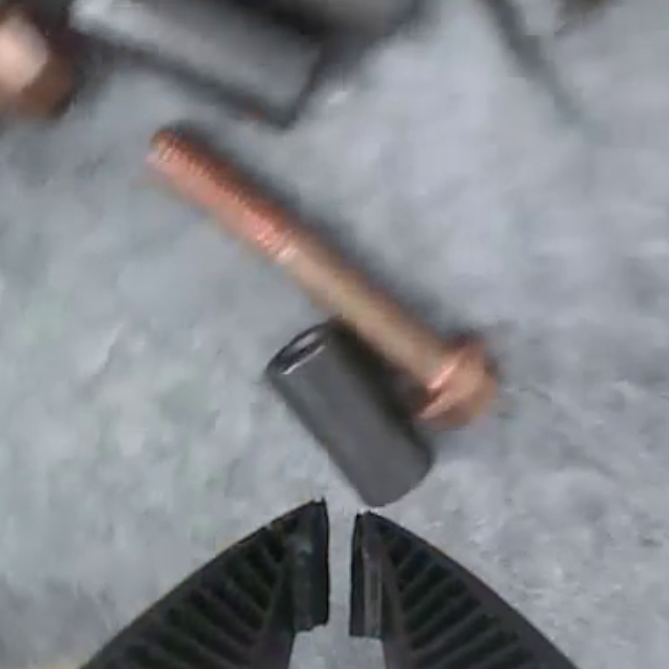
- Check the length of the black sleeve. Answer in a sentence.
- A ruler laid along the black sleeve would read about 3.7 cm.
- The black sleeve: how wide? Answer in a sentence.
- The true width of the black sleeve is 1.6 cm.
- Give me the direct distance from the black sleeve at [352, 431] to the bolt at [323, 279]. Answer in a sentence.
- The distance of the black sleeve from the bolt is about 2.8 cm.
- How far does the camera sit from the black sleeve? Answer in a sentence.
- By my estimate, the black sleeve is 14.8 cm from the camera.
